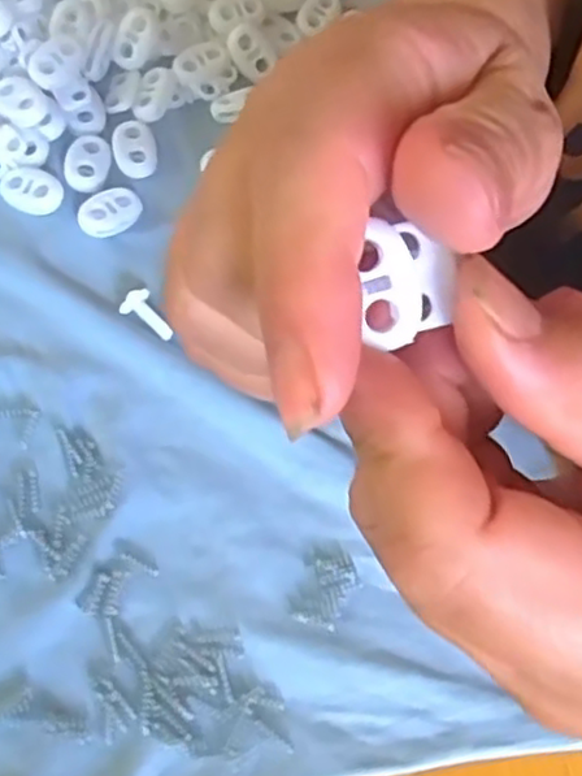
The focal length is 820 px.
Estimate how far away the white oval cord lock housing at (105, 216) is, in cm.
27.1
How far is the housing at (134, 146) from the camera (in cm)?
28.4
